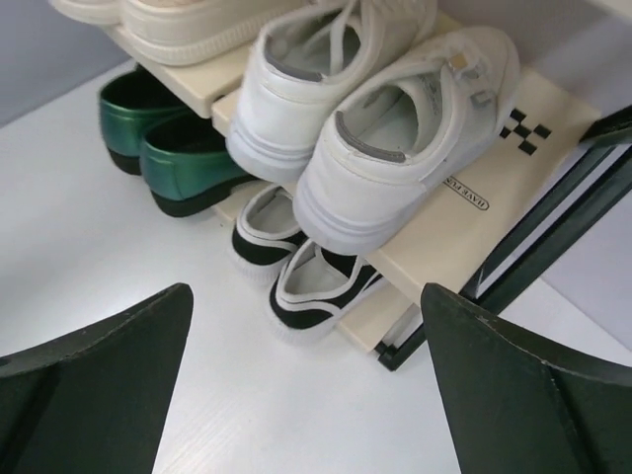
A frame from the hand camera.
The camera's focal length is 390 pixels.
Q: Camera distance of the point at (224, 39)?
A: approx. 0.314 meters
Q: Based on this photo, what's the distance between the point at (224, 39) and the point at (228, 94)?
A: approx. 0.045 meters
Q: If I'm looking through this camera, how far away is the point at (114, 253)?
A: approx. 0.483 meters
